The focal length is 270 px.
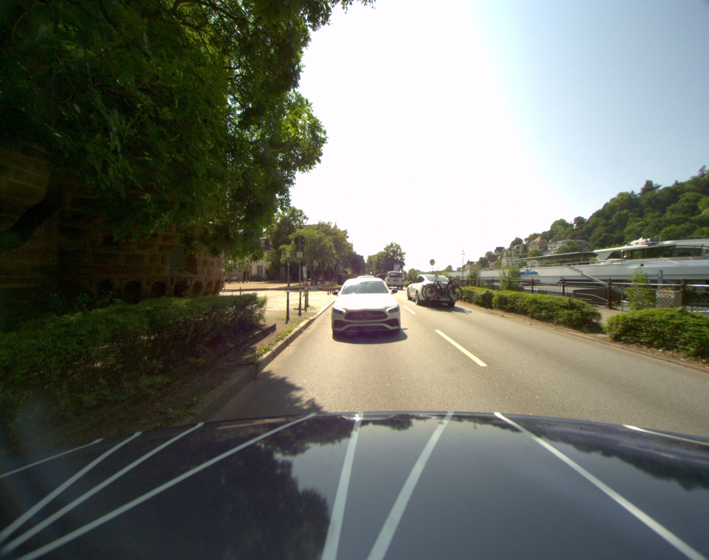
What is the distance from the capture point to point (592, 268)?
21.4 metres

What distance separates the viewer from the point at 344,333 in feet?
21.5

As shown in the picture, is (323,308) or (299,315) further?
(323,308)

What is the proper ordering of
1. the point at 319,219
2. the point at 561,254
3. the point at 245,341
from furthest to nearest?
the point at 319,219
the point at 561,254
the point at 245,341

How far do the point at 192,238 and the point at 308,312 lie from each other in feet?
27.8

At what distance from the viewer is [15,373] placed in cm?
188

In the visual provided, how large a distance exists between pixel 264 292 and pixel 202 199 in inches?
908

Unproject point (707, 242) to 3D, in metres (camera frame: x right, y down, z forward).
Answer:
(23.60, -2.51, 17.16)

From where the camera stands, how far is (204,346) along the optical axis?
4248mm

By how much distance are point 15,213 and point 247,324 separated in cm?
738

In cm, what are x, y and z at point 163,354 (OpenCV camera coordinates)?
(-238, 93, 339)

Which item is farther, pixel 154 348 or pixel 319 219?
pixel 319 219

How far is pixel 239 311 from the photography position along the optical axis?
5321 mm

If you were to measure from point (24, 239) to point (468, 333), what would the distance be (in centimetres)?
1068

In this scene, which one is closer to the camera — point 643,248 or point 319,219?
point 643,248

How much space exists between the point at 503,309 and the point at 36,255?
52.4 ft

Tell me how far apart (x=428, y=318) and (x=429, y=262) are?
1455cm

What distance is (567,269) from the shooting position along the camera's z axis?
24.0m

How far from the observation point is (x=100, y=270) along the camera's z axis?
8.76 m

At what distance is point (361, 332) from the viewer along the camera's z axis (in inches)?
253

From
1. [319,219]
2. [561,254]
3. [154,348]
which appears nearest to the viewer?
[154,348]

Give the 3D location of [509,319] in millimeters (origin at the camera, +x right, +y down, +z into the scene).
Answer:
(6001, 1537, 10172)

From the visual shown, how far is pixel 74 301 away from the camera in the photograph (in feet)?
27.9
